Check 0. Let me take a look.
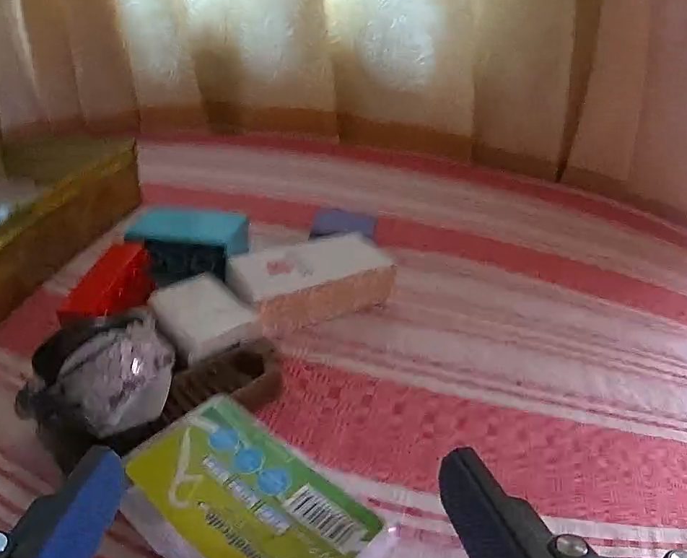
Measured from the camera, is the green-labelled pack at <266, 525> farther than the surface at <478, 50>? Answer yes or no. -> No.
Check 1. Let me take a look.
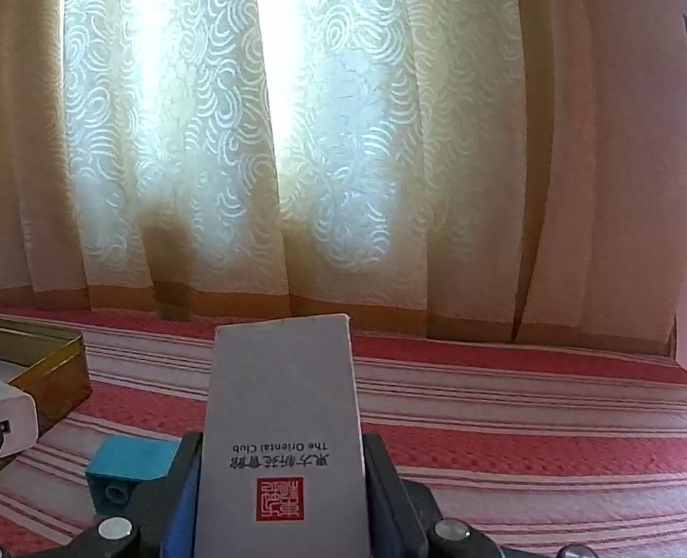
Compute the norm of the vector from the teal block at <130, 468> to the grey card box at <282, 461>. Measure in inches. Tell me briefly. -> 5.7 inches or so.
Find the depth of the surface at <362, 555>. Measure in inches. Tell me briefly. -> That's 3.2 inches.
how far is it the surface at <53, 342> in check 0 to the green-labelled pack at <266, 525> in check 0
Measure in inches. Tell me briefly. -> Roughly 3.7 inches.
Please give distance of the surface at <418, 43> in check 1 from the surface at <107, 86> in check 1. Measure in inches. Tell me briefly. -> Around 13.2 inches, point to point.
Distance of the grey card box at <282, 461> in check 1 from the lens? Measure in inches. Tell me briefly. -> Close to 3.8 inches.
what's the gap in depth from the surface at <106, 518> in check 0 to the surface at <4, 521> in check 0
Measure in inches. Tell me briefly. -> Around 1.0 inches, I think.
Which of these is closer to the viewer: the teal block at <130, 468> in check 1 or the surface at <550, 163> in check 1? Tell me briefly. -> The teal block at <130, 468> in check 1 sits closer.
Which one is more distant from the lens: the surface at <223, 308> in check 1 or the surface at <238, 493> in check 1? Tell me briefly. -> I'd go with the surface at <223, 308> in check 1.
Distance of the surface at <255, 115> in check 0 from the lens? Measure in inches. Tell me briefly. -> The depth is 19.4 inches.
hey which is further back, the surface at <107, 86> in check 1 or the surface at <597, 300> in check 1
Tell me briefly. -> The surface at <597, 300> in check 1 is the more distant one.
